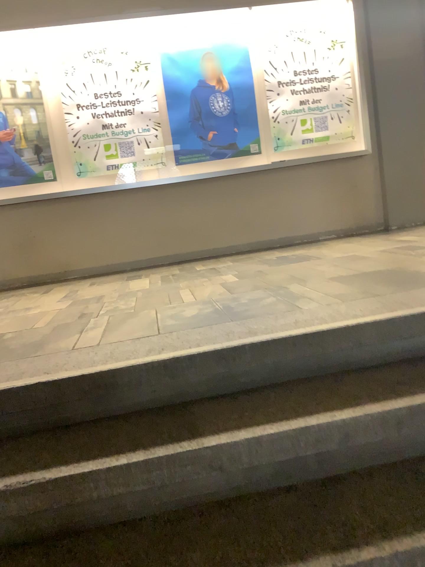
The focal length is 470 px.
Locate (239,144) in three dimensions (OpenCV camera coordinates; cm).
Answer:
(26, -128, 451)

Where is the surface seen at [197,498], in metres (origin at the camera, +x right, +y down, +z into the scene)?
(-0.04, 0.58, 1.24)

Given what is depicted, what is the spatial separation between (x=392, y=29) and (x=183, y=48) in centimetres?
202

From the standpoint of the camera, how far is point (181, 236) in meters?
4.57

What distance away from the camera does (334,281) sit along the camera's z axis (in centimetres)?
227

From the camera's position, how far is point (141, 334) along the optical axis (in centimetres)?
178

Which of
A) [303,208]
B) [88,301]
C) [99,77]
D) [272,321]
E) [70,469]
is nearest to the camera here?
[70,469]

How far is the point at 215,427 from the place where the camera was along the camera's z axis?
1271mm

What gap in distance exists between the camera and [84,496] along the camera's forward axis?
3.88 ft

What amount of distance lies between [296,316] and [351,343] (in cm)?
23

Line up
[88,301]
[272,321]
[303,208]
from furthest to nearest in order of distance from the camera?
[303,208] > [88,301] > [272,321]

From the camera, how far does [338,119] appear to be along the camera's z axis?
15.1 feet

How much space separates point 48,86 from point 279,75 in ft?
6.97

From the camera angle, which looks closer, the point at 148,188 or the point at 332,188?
the point at 148,188

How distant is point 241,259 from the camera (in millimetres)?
4160

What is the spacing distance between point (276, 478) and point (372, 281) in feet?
3.82

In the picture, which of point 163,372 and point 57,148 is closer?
point 163,372

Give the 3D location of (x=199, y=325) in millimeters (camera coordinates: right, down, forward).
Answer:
(-46, 182, 1781)

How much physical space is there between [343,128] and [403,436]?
3888 millimetres

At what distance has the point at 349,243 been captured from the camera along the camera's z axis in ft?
12.9

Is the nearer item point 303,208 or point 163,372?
point 163,372

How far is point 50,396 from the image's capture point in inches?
55.9

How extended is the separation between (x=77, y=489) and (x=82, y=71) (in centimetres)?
397
